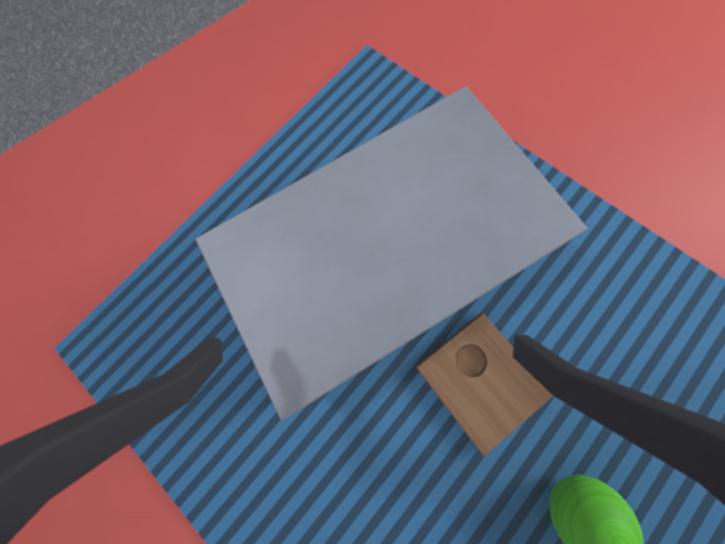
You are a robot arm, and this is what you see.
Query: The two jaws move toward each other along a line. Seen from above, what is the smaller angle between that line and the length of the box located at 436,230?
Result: 30°.
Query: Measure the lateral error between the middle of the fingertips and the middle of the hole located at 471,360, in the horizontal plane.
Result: 2.5 in.
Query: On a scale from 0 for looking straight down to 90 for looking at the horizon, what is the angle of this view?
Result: 11°.
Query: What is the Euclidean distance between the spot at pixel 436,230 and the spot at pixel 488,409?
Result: 4.8 in.
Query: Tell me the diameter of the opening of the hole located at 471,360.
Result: 0.8 in.
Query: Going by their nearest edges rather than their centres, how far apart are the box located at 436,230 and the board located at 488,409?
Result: 0.6 in.
